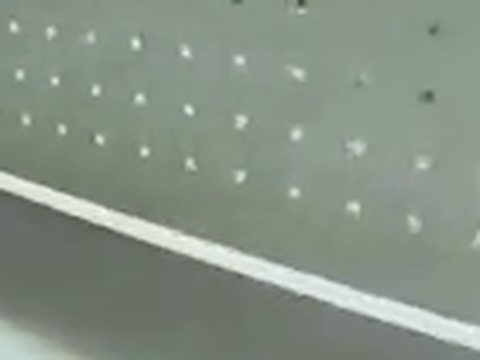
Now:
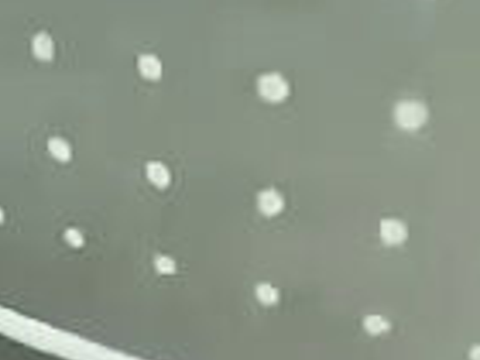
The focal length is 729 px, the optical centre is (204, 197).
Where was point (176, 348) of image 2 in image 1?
[353, 269]
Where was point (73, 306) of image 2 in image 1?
[284, 243]
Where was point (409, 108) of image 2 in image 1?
out of view
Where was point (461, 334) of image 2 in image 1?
out of view
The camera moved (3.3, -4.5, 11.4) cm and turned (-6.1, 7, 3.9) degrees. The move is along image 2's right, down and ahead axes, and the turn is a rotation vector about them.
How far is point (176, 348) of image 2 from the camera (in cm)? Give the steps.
In image 1: (353, 269)
Lens distortion: small
Corrected for the turn = (353, 269) rotated by (6.1, -7, -3.9) degrees = (263, 183)
Disparity in y = 183 - 348 = -165 px
Pixels from centre = 183 - 197 = -14 px
Depth = (focal length * move down - pixels from centre * move ahead) / disparity = (729 * (-4.5) - (-14) * 11.4) / (-165) = (-3280.5 - (-159.6)) / (-165) = -3120.9 / (-165) = 18.9 cm
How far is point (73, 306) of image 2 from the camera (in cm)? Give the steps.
In image 1: (284, 243)
Lens distortion: small
Corrected for the turn = (284, 243) rotated by (6.1, -7, -3.9) degrees = (195, 163)
Disparity in y = 163 - 306 = -143 px
Pixels from centre = 163 - 197 = -34 px
Depth = (focal length * move down - pixels from centre * move ahead) / disparity = (729 * (-4.5) - (-34) * 11.4) / (-143) = (-3280.5 - (-387.6)) / (-143) = -2892.9 / (-143) = 20.2 cm
